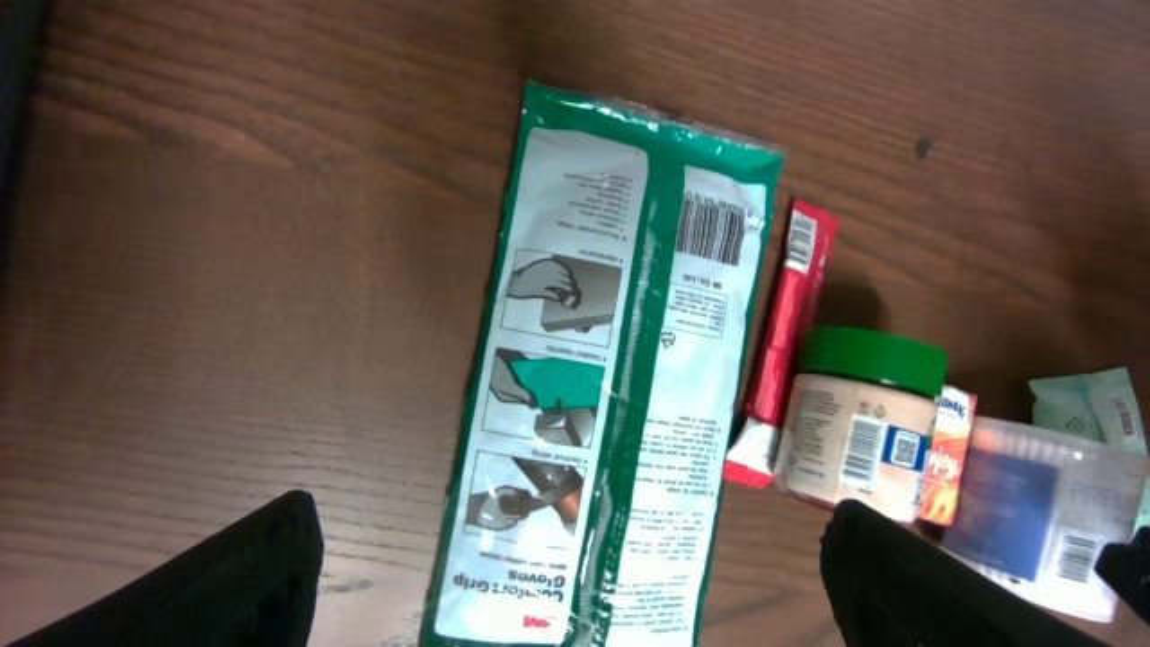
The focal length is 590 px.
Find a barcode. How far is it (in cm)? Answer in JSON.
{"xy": [712, 218], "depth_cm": 29.4}
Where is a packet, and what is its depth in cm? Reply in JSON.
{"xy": [572, 558], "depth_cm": 27.0}
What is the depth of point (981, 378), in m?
0.353
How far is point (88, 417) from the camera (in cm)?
23.8
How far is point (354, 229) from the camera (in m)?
0.266
